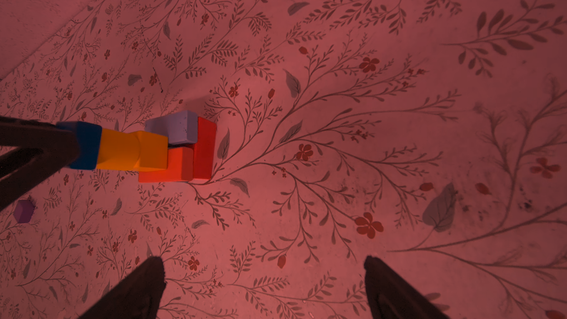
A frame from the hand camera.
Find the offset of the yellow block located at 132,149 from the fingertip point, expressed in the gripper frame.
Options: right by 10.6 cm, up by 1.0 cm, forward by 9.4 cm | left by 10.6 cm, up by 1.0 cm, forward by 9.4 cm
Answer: left by 10.6 cm, up by 1.0 cm, forward by 9.4 cm
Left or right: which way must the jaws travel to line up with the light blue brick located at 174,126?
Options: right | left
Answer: left
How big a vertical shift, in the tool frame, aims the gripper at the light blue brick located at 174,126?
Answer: Up by 1.4 cm.
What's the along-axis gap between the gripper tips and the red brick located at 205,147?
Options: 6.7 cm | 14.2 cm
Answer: 14.2 cm
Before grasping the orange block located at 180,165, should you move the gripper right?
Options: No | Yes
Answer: No
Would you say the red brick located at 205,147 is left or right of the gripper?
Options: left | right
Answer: left
